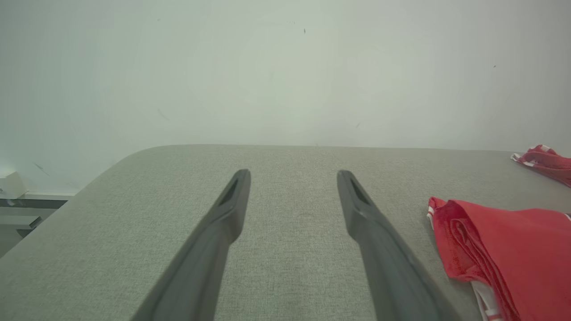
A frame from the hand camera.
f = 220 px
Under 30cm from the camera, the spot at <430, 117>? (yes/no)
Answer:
no
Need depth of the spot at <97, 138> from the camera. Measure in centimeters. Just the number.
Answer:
65.9
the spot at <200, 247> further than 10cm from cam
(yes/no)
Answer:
no
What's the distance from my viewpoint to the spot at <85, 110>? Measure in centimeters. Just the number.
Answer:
61.7
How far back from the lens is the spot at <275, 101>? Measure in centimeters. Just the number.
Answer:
62.8
